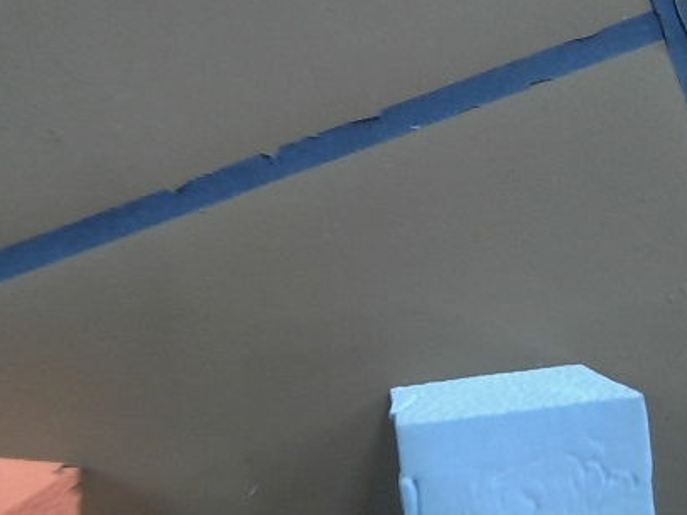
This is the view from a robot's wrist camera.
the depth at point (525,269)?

roughly 241 millimetres

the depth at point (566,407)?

roughly 182 millimetres

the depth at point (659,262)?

roughly 239 millimetres

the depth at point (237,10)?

roughly 246 millimetres

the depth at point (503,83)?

roughly 242 millimetres

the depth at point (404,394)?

roughly 230 millimetres

